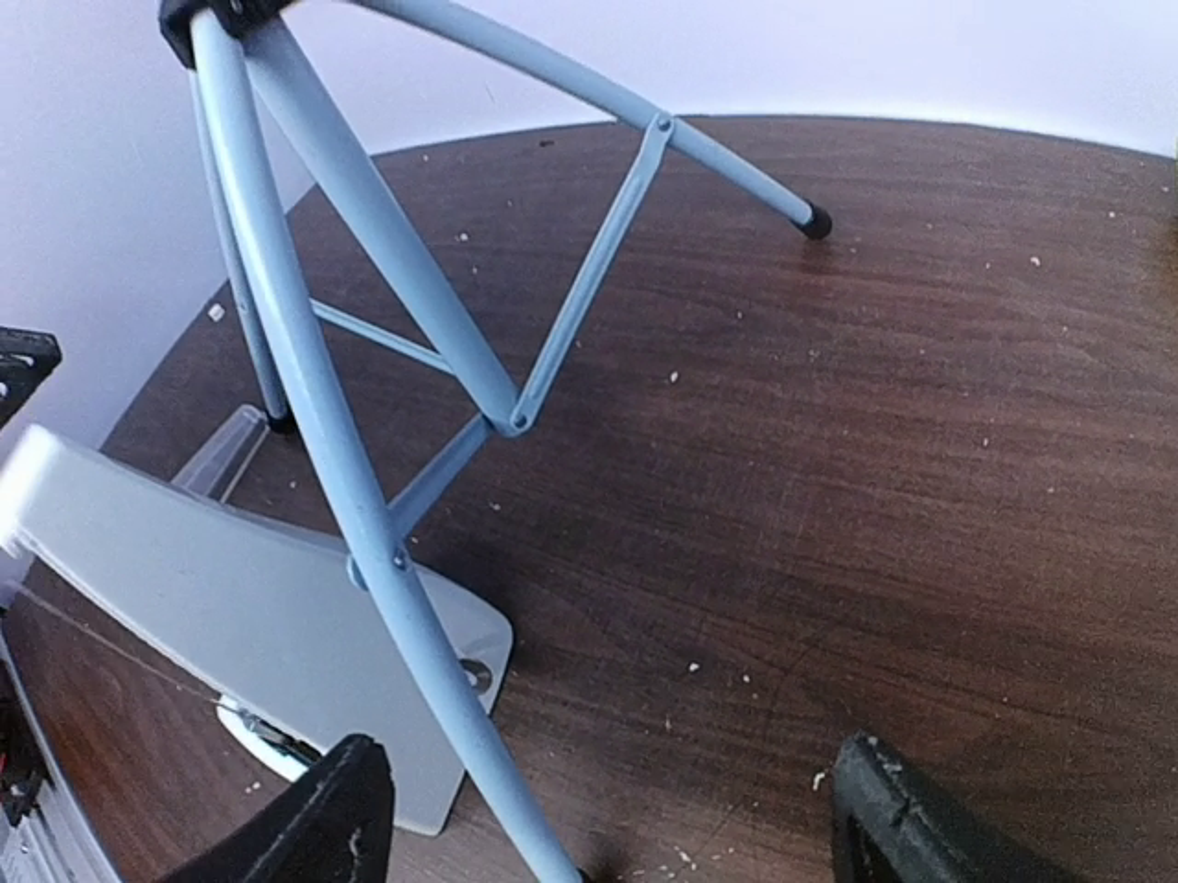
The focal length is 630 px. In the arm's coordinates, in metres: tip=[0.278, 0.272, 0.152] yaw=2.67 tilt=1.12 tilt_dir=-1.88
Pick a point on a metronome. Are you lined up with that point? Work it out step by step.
Metronome: at (203, 589)
Spot straight below the gripper: (733, 817)
Error right in the picture ≈ -0.116 m
Error up in the picture ≈ 0.045 m
Picture right, in the arm's axes = (cos(yaw), sin(yaw)) = (cos(2.67), sin(2.67)) = (-0.891, 0.454)
Picture up, in the arm's axes = (-sin(yaw), cos(yaw)) = (-0.454, -0.891)
Move = error right × picture right + error up × picture up = -0.116 × (-0.891, 0.454) + 0.045 × (-0.454, -0.891) = (0.083, -0.093) m
Goal = tip + move = (0.278, 0.272) + (0.083, -0.093) = (0.361, 0.179) m
Length of the move = √(0.083² + (-0.093)²) = 0.125 m
Lined up (within 0.02 m)? 0.125 ≥ 0.02, so no
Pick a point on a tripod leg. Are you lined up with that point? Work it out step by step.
Tripod leg: at (313, 350)
Spot straight below the gripper: (733, 817)
Error right in the picture ≈ -0.058 m
Error up in the picture ≈ 0.086 m
Picture right, in the arm's axes = (cos(yaw), sin(yaw)) = (cos(2.67), sin(2.67)) = (-0.891, 0.454)
Picture up, in the arm's axes = (-sin(yaw), cos(yaw)) = (-0.454, -0.891)
Move = error right × picture right + error up × picture up = -0.058 × (-0.891, 0.454) + 0.086 × (-0.454, -0.891) = (0.013, -0.103) m
Goal = tip + move = (0.278, 0.272) + (0.013, -0.103) = (0.291, 0.169) m
Length of the move = √(0.013² + (-0.103)²) = 0.104 m
Lined up (within 0.02 m)? 0.104 ≥ 0.02, so no
